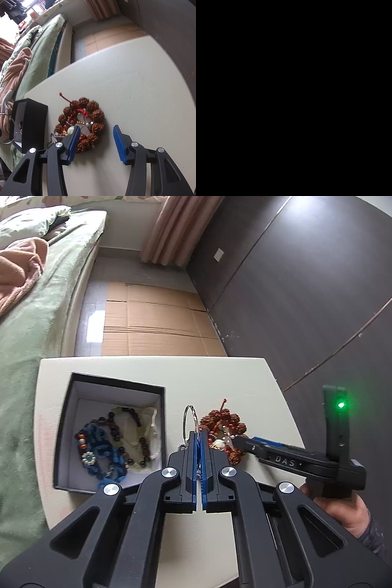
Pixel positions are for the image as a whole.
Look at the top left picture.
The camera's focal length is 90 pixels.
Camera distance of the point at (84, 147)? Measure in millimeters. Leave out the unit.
119
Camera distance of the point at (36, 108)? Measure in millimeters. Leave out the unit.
163
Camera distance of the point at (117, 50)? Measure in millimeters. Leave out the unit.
174
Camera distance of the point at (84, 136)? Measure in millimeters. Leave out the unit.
127
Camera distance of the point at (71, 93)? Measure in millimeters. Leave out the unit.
181
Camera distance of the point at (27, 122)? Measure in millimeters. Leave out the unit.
137
